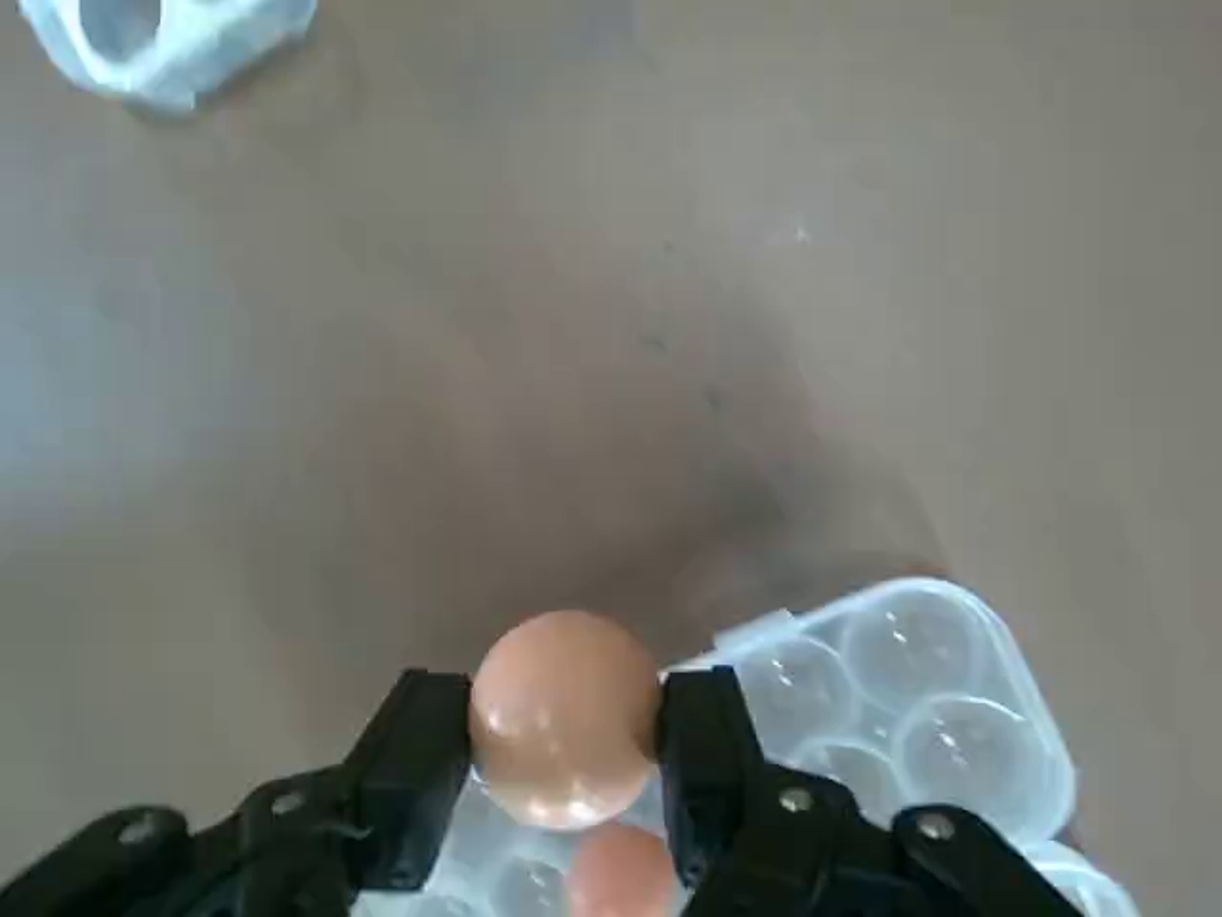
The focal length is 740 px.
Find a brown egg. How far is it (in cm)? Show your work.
Pixel: (566, 696)
Opposite edges: (565, 612), (565, 828)
Size in the image = 828 - 612 = 216 px
Actual size ≈ 3.6 cm
Depth = focal length × actual size / size in the image = 740 × 3.6 / 216 = 12.3 cm
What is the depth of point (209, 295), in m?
0.33
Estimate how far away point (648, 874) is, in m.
0.29
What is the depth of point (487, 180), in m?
0.29
